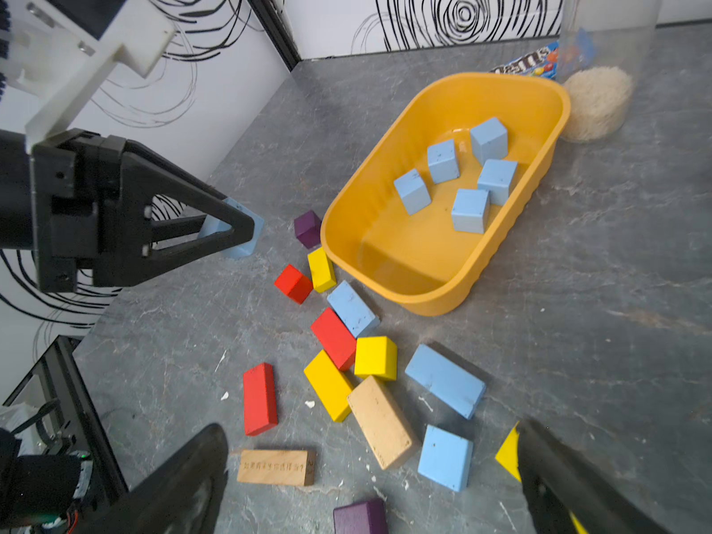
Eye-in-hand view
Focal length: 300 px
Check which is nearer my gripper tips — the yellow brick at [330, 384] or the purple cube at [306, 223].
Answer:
the yellow brick
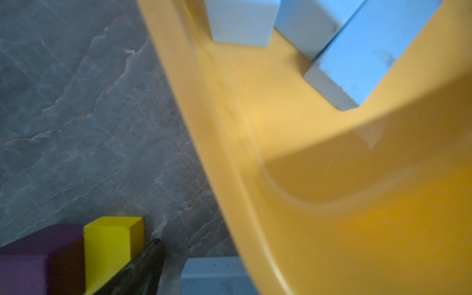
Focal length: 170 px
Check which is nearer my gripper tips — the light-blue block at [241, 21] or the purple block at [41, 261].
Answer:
the purple block
